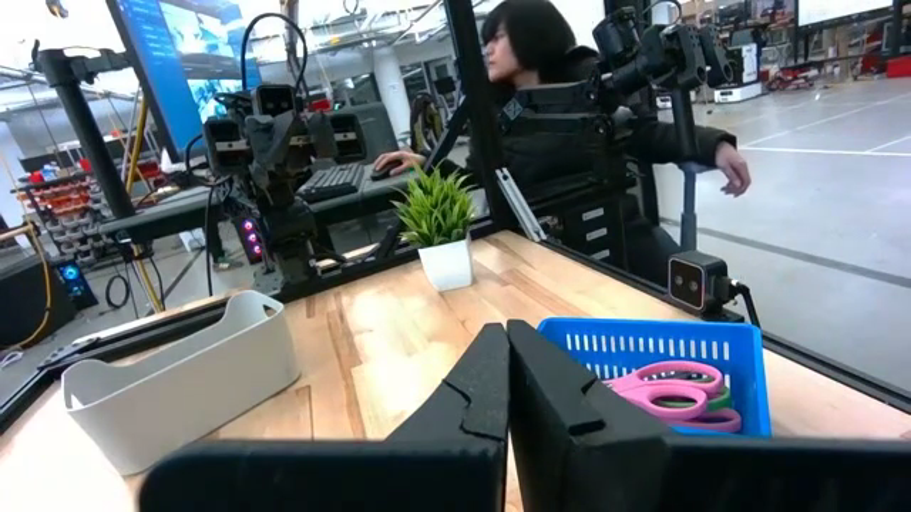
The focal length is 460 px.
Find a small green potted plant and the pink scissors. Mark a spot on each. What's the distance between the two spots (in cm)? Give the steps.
Small green potted plant: at (434, 211), depth ≈ 58.6 cm
Pink scissors: at (659, 383), depth ≈ 29.7 cm
Gap in the image plane ≈ 21.5 cm
Depth gap = 58.6 − 29.7 = 28.9 cm
Distance = √(gap in the image plane² + depth gap²) = √(21.5² + 28.9²) = 36.0 cm
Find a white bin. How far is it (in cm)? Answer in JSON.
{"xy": [150, 404], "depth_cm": 39.9}
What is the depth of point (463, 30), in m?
0.718
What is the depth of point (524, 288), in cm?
58.6
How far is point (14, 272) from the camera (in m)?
4.119
